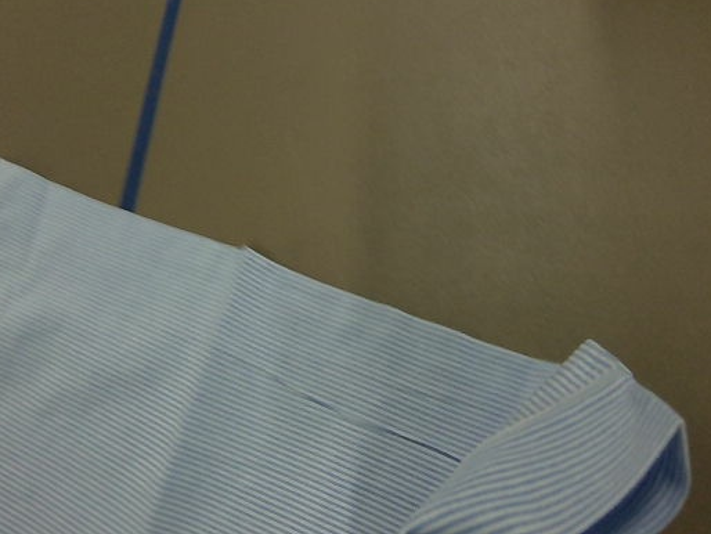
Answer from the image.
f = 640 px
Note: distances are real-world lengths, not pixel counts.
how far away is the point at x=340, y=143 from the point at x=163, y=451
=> ~6.9 in
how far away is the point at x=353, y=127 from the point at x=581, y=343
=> ~6.2 in
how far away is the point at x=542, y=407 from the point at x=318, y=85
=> ~8.9 in
